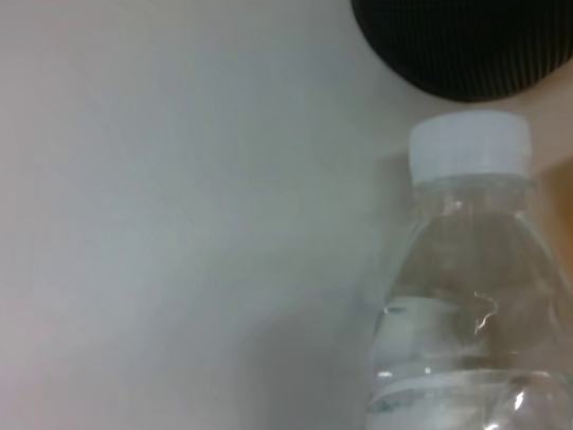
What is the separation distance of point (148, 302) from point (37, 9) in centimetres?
9.2

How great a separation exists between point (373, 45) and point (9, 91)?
0.356 ft

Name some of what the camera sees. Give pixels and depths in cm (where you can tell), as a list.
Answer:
- pen holder [495, 24]: 16.1 cm
- bottle cap [468, 145]

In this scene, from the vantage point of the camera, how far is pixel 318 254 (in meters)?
0.19

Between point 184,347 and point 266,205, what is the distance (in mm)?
47

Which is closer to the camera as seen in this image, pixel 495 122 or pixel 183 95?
pixel 495 122

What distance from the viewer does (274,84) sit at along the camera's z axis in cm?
19.7

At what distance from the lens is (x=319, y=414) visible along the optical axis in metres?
0.18

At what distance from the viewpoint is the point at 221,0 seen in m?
0.20

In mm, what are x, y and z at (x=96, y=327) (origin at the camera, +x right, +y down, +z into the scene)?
(-52, 31, 181)

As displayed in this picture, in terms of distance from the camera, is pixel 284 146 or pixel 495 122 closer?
pixel 495 122

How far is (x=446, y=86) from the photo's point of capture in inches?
7.75

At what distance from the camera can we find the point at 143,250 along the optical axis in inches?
7.30

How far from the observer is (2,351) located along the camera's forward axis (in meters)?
0.18

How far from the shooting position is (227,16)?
0.20m

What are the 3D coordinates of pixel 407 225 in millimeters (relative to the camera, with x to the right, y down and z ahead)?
(37, 3, 195)

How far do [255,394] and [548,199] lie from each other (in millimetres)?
110
